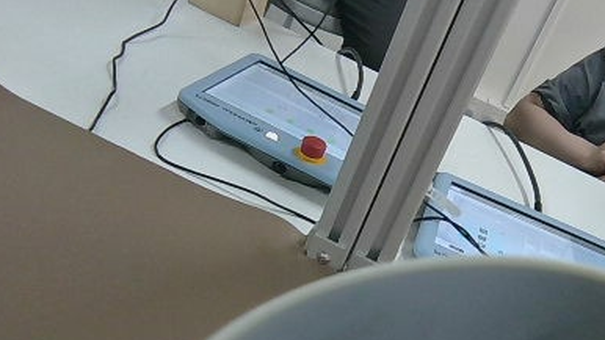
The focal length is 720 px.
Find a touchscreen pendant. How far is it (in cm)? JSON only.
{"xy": [275, 119], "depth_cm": 87.8}
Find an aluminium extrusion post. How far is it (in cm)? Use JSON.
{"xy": [408, 80], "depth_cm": 46.7}
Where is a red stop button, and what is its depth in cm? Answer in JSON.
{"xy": [315, 146], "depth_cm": 82.2}
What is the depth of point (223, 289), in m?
0.490
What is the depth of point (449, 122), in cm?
47.7
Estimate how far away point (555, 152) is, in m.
1.442
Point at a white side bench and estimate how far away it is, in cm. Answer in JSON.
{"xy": [33, 2], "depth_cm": 95.8}
